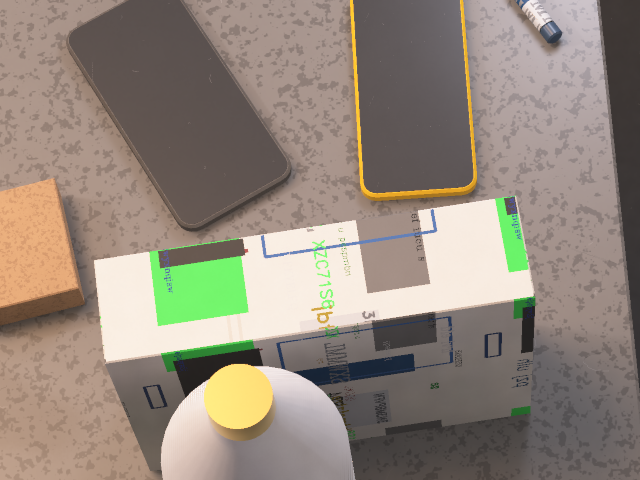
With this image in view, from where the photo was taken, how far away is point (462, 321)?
117.2 centimetres

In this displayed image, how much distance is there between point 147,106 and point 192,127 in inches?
1.25

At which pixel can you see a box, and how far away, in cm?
(333, 319), 115.8 cm

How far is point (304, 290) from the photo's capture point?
1166 mm

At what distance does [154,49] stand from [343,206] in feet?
0.515

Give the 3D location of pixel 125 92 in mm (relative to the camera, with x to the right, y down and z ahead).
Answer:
(-119, -90, 1405)

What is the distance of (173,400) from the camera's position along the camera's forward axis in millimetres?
1217

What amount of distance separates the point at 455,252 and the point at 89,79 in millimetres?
338

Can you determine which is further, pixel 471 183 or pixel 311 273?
pixel 471 183

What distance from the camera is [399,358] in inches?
47.49

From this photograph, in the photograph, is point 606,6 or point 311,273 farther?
point 606,6

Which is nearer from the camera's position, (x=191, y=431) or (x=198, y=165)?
(x=191, y=431)

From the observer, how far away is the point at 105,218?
138.1 centimetres

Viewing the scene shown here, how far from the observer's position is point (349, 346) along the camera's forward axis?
3.876ft

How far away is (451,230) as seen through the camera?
1174mm

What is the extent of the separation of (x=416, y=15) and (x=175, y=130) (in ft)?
0.539

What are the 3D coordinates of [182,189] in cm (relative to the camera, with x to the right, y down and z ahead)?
(-8.2, -3.0, 137.6)

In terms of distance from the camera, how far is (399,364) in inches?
47.80
